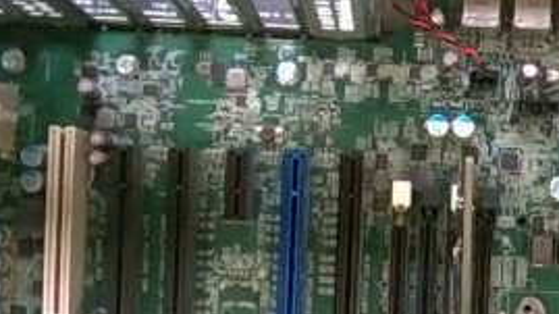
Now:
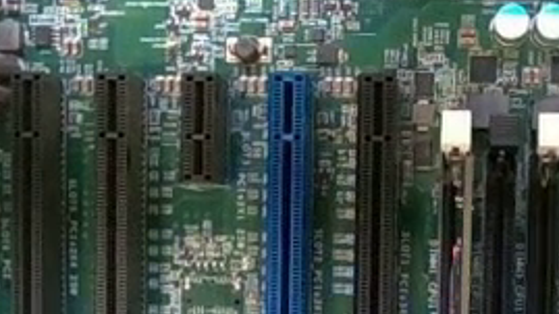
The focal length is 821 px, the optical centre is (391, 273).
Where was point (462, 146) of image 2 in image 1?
[405, 203]
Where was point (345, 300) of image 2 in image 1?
[327, 298]
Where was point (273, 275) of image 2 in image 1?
[282, 281]
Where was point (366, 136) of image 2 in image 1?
[345, 193]
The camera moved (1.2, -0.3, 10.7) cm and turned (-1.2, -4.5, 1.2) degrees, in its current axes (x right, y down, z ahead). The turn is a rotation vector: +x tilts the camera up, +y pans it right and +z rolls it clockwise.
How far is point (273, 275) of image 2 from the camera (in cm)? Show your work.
Same point in image 1: (282, 281)
Lens distortion: small
Corrected for the turn = (282, 281) rotated by (1.2, 4.5, -1.2) degrees = (347, 265)
Parallax in x = 347 - 273 = 74 px
Pixels from centre = 347 - 391 = -44 px
Depth = (focal length * move right - pixels from centre * move ahead) / parallax = (821 * 1.2 - (-44) * 10.7) / 74 = (985.2 - (-470.8)) / 74 = 1456 / 74 = 19.7 cm
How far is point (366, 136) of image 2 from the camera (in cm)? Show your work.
Same point in image 1: (345, 193)
Lens distortion: small
Corrected for the turn = (345, 193) rotated by (1.2, 4.5, -1.2) degrees = (408, 176)
Parallax in x = 408 - 366 = 42 px
Pixels from centre = 408 - 391 = 17 px
Depth = (focal length * move right - pixels from centre * move ahead) / parallax = (821 * 1.2 - 17 * 10.7) / 42 = (985.2 - 181.9) / 42 = 803.3 / 42 = 19.1 cm
